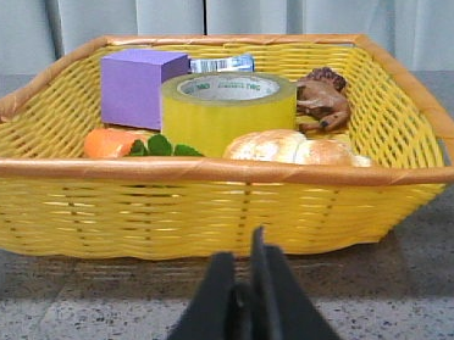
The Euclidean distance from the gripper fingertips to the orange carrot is 279 millimeters.
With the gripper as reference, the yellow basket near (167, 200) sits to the left.
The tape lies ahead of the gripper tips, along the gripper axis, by 309 millimeters.
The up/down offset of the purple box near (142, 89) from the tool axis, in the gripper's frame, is 76 millimeters down.
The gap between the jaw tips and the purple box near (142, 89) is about 416 millimeters.
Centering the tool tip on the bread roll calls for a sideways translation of 21 millimeters right.
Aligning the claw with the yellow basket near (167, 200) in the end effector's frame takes 36 millimeters left and 56 millimeters down.
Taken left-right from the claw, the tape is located 12 millimeters left.
